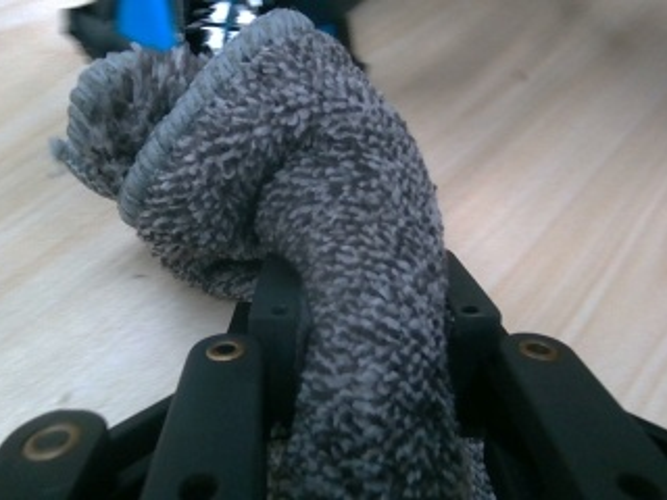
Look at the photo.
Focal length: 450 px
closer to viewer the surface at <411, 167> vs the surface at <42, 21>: The surface at <411, 167>.
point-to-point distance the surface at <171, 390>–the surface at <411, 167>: 76 mm.
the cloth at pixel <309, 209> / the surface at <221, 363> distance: 28 mm.
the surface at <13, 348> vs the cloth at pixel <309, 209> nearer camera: The cloth at pixel <309, 209>.
